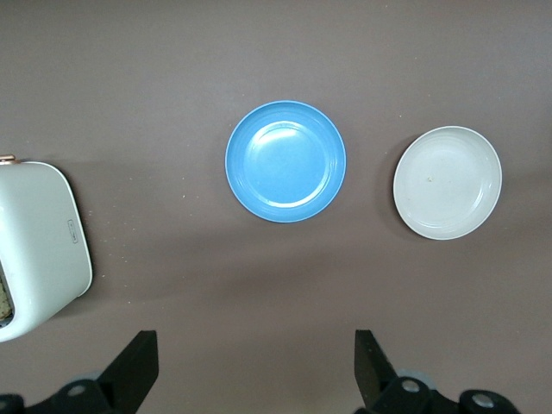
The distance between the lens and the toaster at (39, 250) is 433 millimetres.
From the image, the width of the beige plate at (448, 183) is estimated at 199 millimetres.
